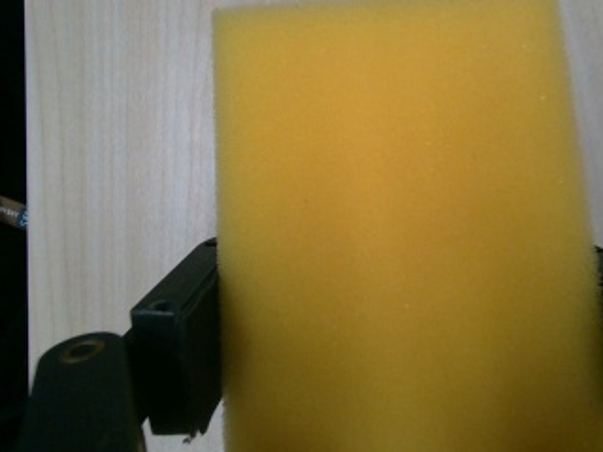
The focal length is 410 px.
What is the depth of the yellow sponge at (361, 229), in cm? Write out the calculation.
True size ≈ 6.7 cm
Edge pixels: (218, 234), (586, 223)
Size in pixels = √((586 − 218)² + (234 − 223)²) = 368 px
Distance = focal length × true size ÷ size in pixels = 410 × 6.7 ÷ 368 = 7.5 cm
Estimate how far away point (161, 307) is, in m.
0.066
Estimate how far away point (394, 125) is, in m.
0.072
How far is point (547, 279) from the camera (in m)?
0.071
